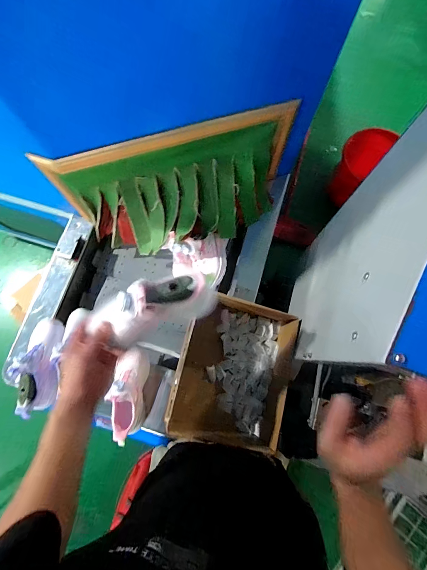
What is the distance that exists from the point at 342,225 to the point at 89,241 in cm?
68.5

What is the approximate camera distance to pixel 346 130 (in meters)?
1.93

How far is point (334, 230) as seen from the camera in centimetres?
65.6

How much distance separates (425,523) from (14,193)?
8.379 ft

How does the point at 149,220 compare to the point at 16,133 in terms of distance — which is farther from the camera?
the point at 16,133

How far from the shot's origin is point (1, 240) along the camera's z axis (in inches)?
62.28

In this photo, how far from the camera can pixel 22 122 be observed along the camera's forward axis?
1.50 m

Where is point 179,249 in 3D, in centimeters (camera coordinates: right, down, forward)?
(-9.1, -9.4, 78.1)

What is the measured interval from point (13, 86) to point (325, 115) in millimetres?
1627

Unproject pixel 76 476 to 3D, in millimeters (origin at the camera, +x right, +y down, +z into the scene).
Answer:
(-204, 285, 436)

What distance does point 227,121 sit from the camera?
67.3 cm

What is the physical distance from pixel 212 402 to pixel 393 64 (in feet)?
6.95

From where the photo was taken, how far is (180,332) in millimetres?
865

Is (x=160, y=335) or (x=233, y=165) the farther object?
(x=160, y=335)

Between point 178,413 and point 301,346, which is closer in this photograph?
point 301,346

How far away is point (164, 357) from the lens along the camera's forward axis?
79.7 centimetres

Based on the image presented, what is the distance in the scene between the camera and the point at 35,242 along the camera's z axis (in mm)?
1676

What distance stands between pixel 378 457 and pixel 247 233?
2.124 feet

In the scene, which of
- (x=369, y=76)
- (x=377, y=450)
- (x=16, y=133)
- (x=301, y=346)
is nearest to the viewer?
(x=377, y=450)

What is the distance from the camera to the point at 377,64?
1.75 m

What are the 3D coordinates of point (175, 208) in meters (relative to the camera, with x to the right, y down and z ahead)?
(-0.100, -0.200, 0.768)

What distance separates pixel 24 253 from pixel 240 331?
1465 mm

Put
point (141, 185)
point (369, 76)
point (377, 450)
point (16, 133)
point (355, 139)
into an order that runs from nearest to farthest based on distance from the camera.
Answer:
point (377, 450)
point (141, 185)
point (355, 139)
point (16, 133)
point (369, 76)
